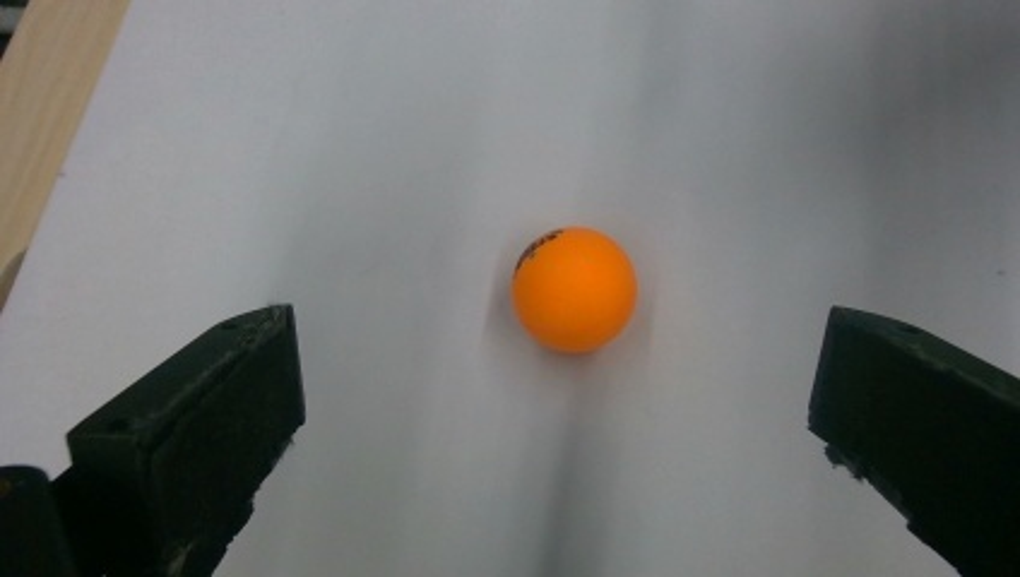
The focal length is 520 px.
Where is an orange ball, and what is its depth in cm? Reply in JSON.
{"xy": [573, 289], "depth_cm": 15.3}
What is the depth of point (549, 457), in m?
0.177
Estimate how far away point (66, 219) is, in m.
0.231
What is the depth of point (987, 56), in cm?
19.4
